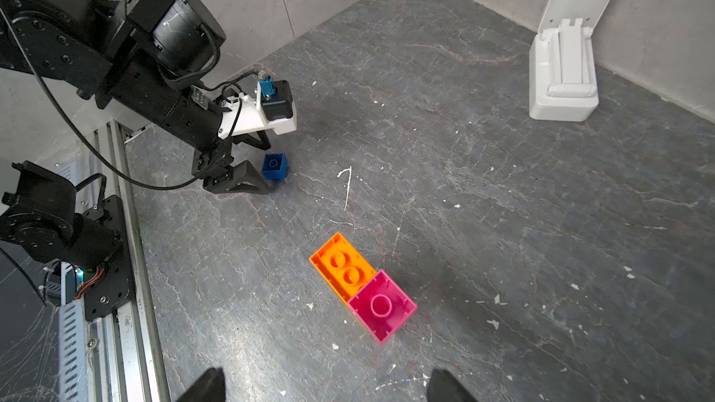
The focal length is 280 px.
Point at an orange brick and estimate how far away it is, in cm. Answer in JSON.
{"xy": [341, 264], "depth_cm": 21.5}
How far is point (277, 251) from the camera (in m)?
0.376
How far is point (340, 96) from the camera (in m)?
0.481
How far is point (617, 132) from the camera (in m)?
0.348
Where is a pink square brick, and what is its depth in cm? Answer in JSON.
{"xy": [382, 305], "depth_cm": 17.8}
